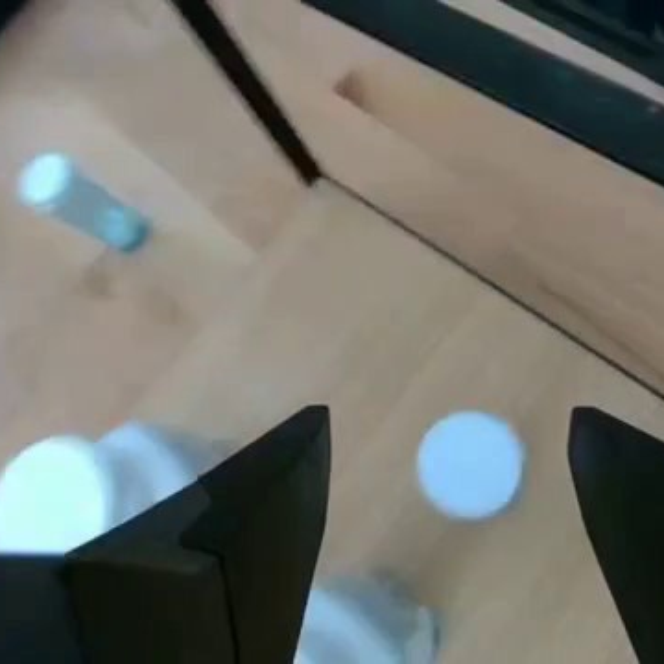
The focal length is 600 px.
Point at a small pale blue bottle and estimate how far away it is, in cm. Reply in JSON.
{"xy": [63, 194], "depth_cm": 27.8}
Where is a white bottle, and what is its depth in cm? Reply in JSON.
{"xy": [76, 486], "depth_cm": 15.1}
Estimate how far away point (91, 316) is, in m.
0.326
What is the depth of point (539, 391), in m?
0.210
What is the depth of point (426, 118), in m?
0.307
